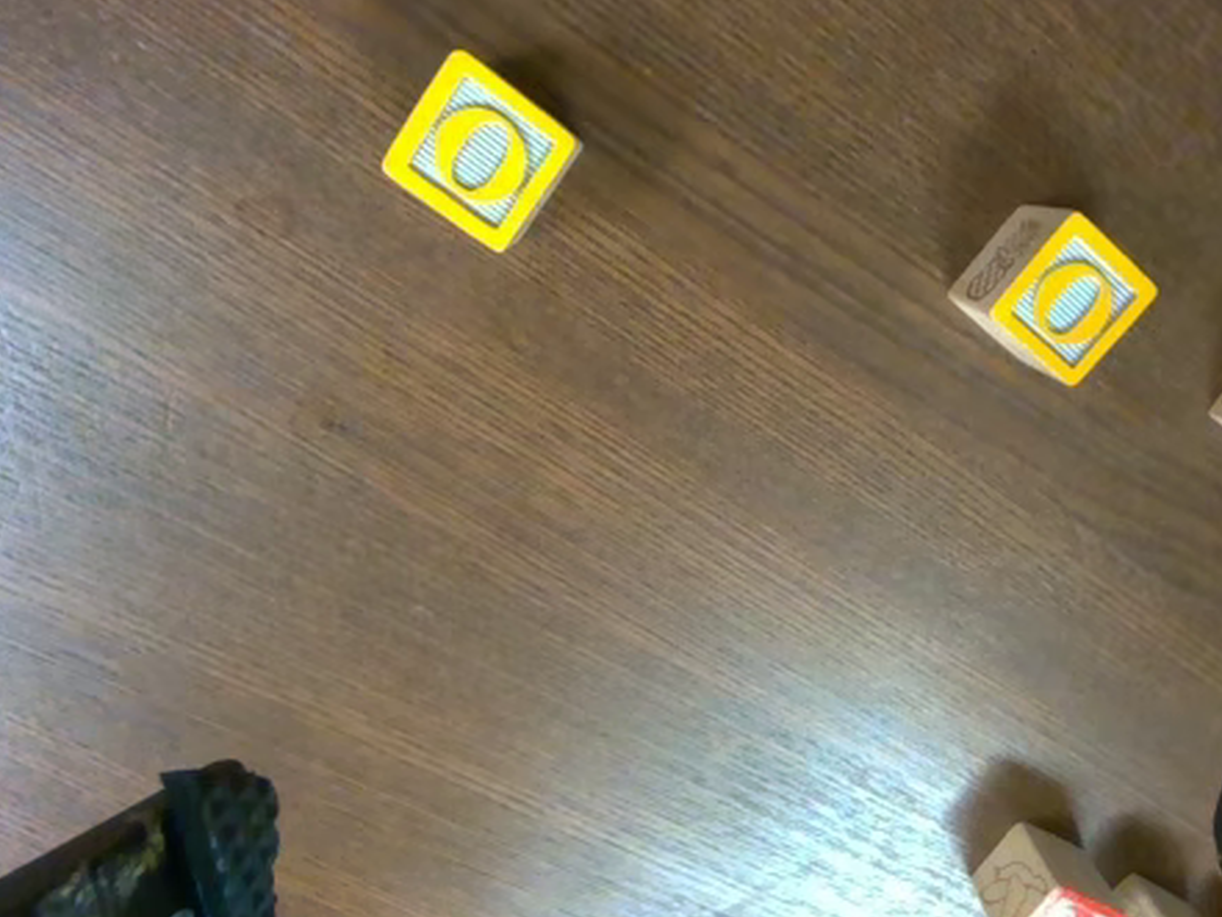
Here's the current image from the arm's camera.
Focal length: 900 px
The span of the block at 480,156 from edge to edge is 32 millimetres.
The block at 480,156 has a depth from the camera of 191 millimetres.
